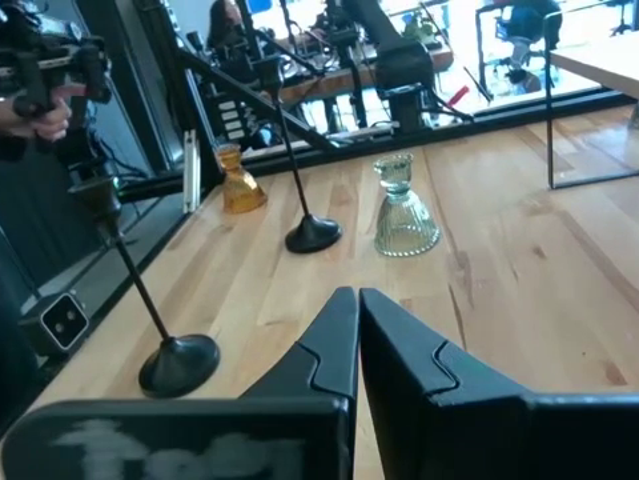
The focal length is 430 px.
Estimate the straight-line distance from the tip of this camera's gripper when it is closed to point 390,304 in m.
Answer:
0.02

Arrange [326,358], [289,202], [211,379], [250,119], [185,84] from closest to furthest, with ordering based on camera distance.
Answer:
[326,358] → [211,379] → [289,202] → [185,84] → [250,119]

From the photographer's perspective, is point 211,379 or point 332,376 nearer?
point 332,376

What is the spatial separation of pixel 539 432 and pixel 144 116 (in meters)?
3.28

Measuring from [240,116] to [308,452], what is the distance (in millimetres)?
831

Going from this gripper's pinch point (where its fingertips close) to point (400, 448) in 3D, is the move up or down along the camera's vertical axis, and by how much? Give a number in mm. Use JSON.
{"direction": "down", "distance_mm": 18}

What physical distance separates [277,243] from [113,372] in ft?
0.75

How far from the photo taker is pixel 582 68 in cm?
35.4

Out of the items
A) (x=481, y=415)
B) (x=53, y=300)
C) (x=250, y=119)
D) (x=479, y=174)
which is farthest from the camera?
(x=250, y=119)

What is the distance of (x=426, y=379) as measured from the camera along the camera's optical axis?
63 mm

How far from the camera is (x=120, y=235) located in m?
0.31

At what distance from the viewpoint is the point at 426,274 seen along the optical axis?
1.309 feet

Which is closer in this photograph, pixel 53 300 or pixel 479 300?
pixel 479 300

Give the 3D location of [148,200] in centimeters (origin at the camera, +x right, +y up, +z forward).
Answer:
(-32.8, 7.5, 83.0)

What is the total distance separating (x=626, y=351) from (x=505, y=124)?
0.51 metres

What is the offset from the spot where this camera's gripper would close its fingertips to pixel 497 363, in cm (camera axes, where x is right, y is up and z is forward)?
(10.9, -6.5, 18.0)

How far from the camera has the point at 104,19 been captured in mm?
2908

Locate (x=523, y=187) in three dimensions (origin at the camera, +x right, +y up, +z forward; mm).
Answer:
(241, 62, 504)

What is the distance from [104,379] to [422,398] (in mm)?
387

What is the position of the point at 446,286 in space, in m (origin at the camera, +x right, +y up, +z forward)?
(0.111, -0.040, 0.376)

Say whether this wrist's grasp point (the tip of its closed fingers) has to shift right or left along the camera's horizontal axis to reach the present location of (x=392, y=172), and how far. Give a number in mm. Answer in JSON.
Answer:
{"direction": "right", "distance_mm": 60}

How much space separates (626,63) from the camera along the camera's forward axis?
0.32m

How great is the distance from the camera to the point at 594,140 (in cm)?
57.5

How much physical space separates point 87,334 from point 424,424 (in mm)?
464

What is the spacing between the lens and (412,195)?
1.461ft

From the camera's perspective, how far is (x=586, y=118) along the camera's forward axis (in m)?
0.65

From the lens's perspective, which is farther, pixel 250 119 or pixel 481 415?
pixel 250 119
